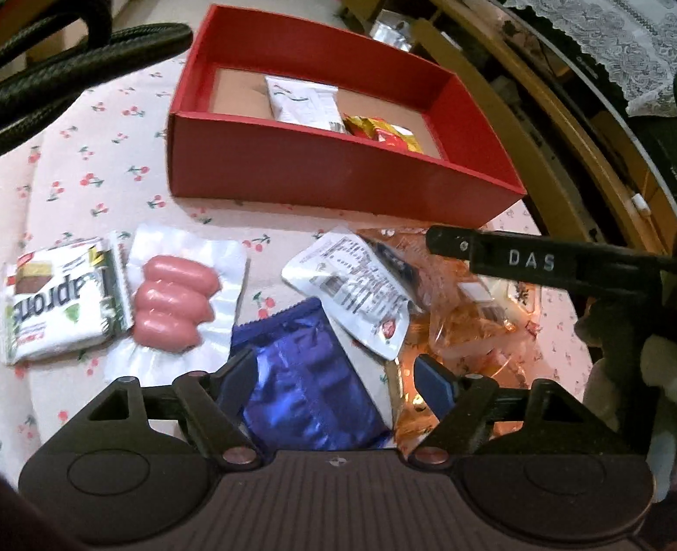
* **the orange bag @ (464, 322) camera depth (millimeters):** 212
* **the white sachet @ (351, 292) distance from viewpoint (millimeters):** 205
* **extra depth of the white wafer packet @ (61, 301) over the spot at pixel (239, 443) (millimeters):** 58
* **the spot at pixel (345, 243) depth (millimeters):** 234
